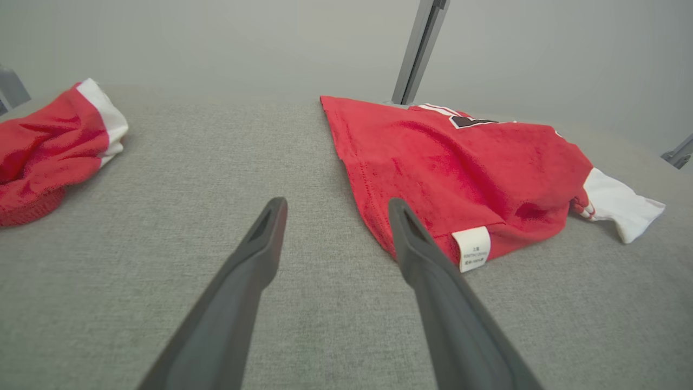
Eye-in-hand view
**Question:** What is the distance between the camera and the point at 394,320?
Options: 11 cm | 17 cm
**Answer:** 17 cm

**Question:** Using depth, how far is the point at 334,45 from the point at 409,301?
Options: 60 cm | 85 cm
**Answer:** 60 cm

**Question:** For this image, determine the depth of the point at 475,340.
Options: 4 cm | 2 cm | 6 cm
**Answer:** 6 cm

**Question:** Which is further off, the point at 511,140 or the point at 409,301?
Options: the point at 511,140 | the point at 409,301
**Answer:** the point at 511,140

